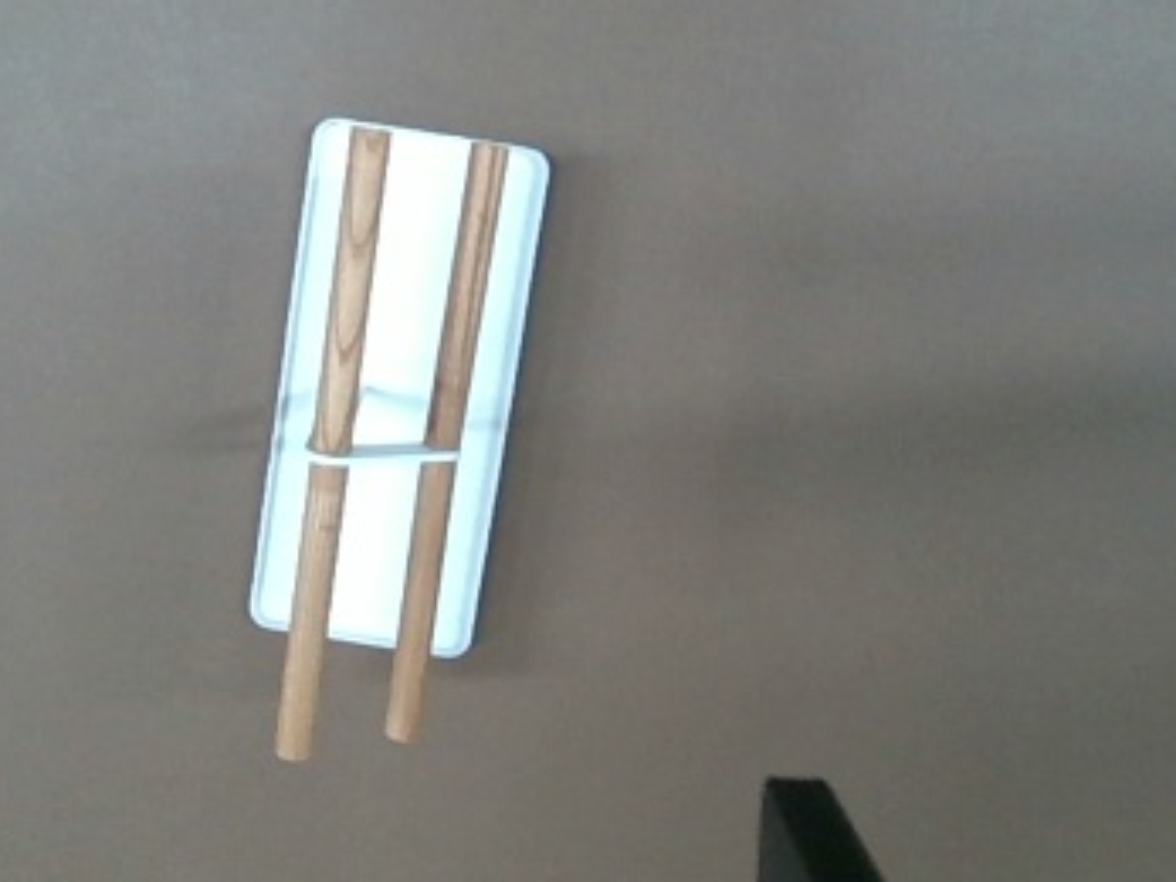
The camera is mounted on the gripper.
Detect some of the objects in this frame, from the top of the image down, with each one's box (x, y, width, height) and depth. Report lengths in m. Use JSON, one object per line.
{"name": "white rectangular tray", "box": [251, 119, 298, 539], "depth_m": 0.554}
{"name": "wooden stick", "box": [275, 126, 115, 637], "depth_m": 0.464}
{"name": "wooden stick", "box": [386, 142, 122, 601], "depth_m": 0.497}

